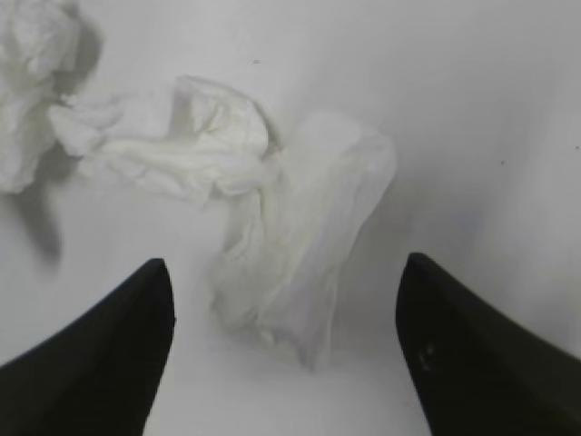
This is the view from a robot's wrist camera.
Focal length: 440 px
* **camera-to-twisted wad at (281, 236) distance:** 13.7 cm
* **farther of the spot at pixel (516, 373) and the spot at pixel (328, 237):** The spot at pixel (328, 237)
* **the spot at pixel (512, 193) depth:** 12.8 cm
